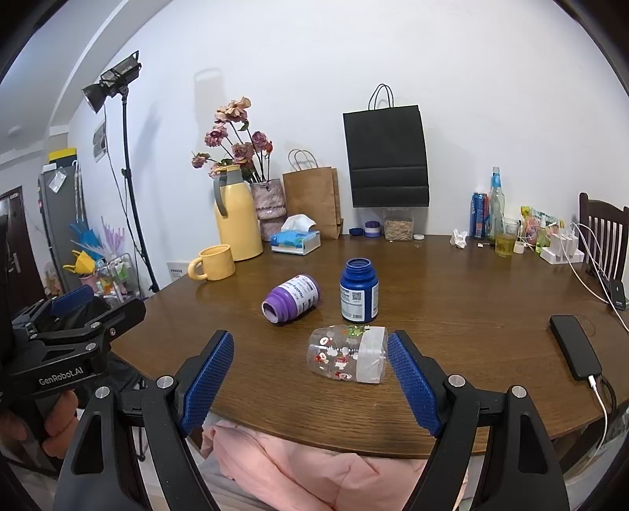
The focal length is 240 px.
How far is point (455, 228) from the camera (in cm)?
78.9
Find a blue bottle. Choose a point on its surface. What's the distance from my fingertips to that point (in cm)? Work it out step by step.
Where the fingertips would meet: at (312, 333), depth ≈ 12.9 cm
Blue bottle: at (359, 292), depth ≈ 37.1 cm
Forward = object depth − fingertip depth = 37.1 − 12.9 = 24.2 cm
Right of the fingertips ≈ 7.4 cm
Down from the fingertips ≈ 0.3 cm
Distance = √(forward² + right² + down²) = √(24.2² + 7.4² + 0.3²) = 25.3 cm
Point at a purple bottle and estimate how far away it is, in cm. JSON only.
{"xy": [291, 299], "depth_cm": 40.4}
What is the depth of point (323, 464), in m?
0.177
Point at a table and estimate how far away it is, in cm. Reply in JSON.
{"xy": [471, 307], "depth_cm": 37.7}
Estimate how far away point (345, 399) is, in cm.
25.5
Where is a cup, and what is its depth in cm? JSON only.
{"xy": [348, 357], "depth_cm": 25.8}
